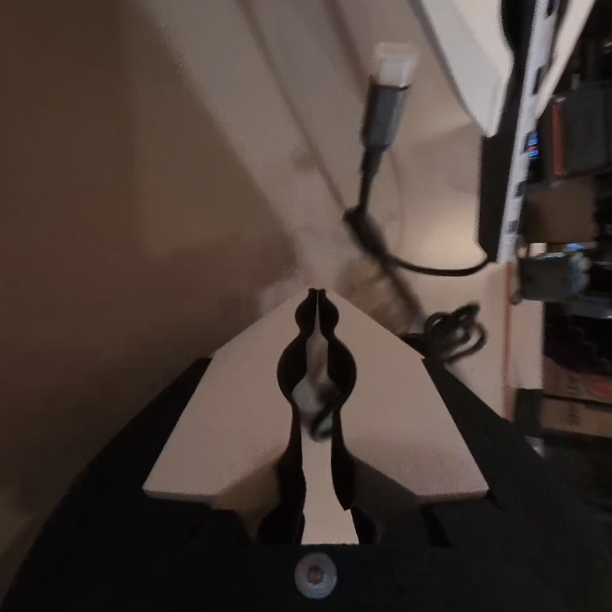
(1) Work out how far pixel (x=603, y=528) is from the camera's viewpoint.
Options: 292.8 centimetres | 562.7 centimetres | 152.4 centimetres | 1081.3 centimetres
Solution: 292.8 centimetres
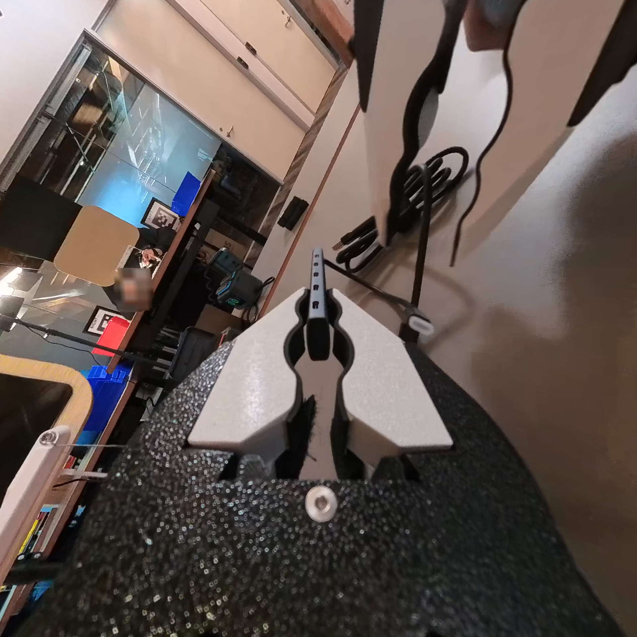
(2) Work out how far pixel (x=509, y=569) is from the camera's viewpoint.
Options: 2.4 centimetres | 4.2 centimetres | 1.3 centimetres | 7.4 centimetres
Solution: 4.2 centimetres
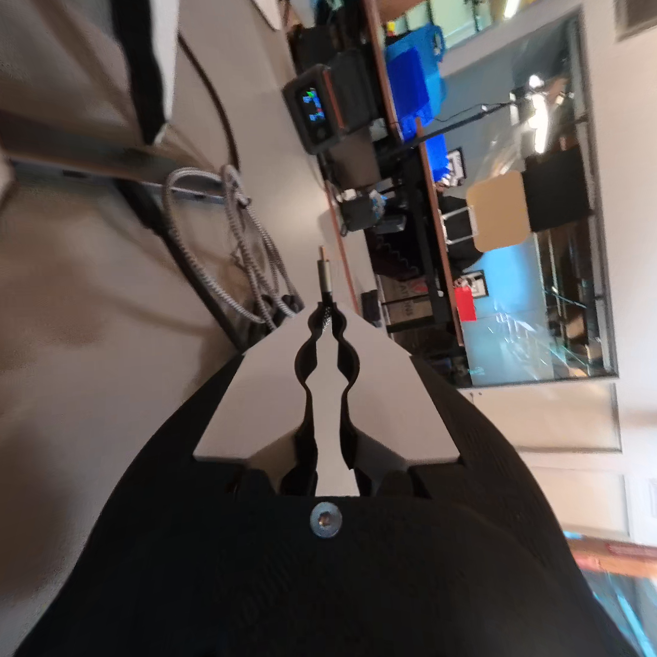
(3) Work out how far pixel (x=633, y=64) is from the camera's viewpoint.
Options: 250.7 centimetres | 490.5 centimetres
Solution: 250.7 centimetres
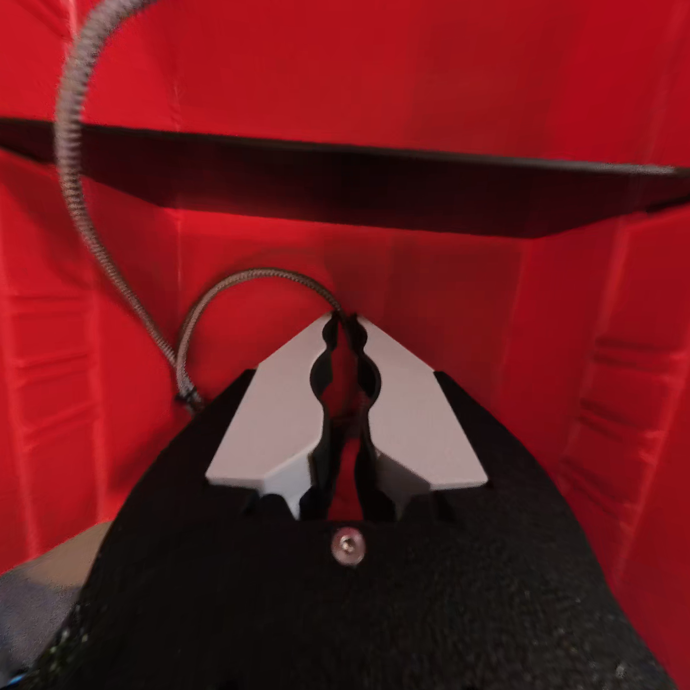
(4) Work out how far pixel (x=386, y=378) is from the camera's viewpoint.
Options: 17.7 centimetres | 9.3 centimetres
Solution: 9.3 centimetres
